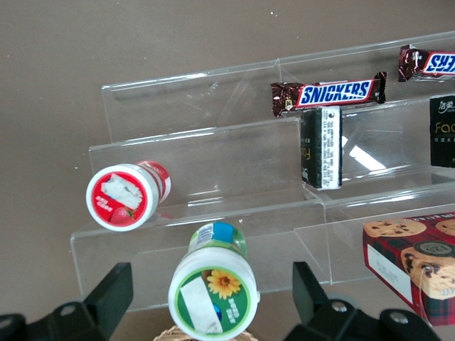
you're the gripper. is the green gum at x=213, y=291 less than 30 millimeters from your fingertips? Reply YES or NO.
YES
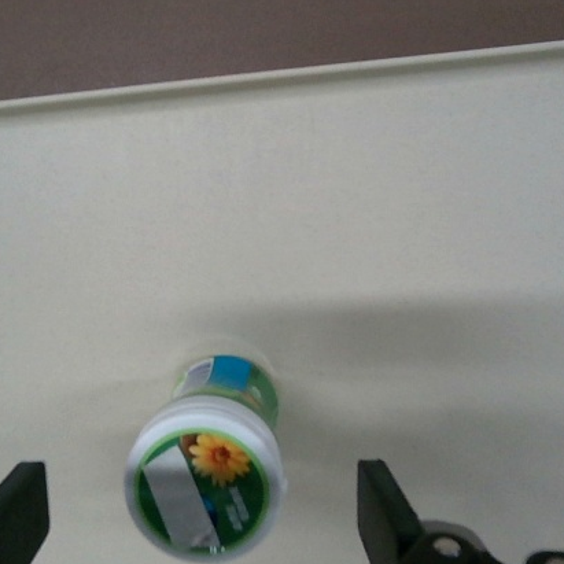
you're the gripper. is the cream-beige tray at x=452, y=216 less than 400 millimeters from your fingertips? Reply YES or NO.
YES
